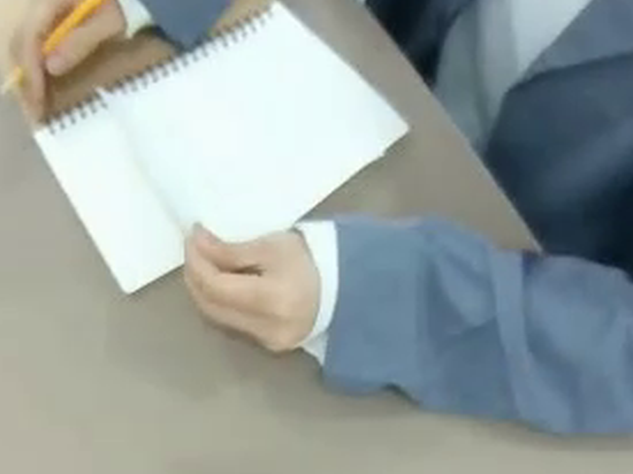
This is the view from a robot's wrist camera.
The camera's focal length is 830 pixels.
### Work out how far the spot at pixel x=475, y=297 is from the camera's viewpoint.
486 millimeters, roughly.

### i need the depth for the spot at pixel x=107, y=235
Estimated at 548 millimeters.

### Give me the depth of the spot at pixel x=537, y=70.
Close to 580 millimeters.

### what is distance of the spot at pixel x=127, y=410 to the camera
Somewhere near 507 millimeters.

### Determine whether the spot at pixel x=263, y=311 is located at a distance greater than 200 millimeters from the camera. Reply YES or NO.
YES

### How far off is the spot at pixel x=125, y=109 from whoever took this picture?
That's 584 millimeters.

### What's the z-distance of the spot at pixel x=362, y=127 from the camera?
Approximately 597 millimeters.

